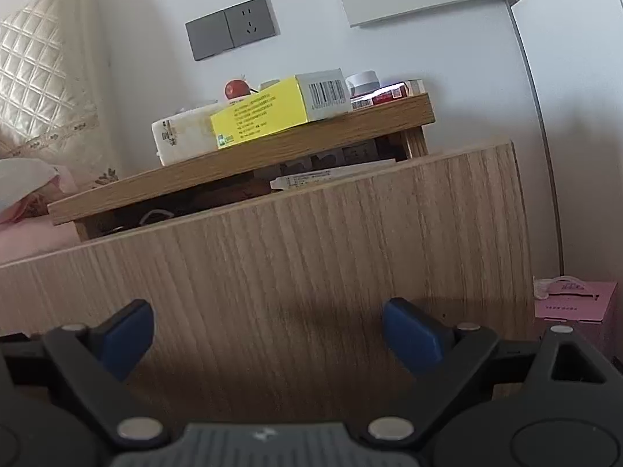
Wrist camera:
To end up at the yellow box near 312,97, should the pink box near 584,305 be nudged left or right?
Left

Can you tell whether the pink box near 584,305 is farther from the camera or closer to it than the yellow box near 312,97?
Farther

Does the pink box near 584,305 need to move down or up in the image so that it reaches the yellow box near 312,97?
Up

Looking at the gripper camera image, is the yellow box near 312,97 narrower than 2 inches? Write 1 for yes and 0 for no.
1

